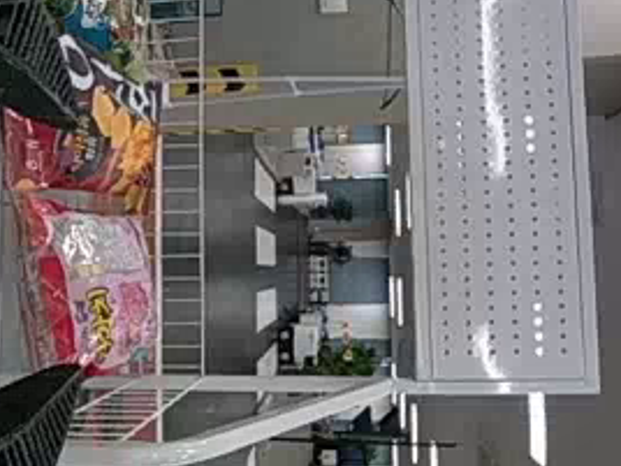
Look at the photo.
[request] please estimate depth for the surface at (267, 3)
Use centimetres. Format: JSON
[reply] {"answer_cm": 231.0}
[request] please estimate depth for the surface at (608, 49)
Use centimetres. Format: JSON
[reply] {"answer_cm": 217.8}
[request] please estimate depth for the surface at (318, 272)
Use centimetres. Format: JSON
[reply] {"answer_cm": 799.2}
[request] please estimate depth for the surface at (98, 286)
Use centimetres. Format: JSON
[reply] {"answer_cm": 36.8}
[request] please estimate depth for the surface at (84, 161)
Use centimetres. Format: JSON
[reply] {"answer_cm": 38.9}
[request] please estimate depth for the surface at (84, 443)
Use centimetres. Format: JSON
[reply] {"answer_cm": 31.2}
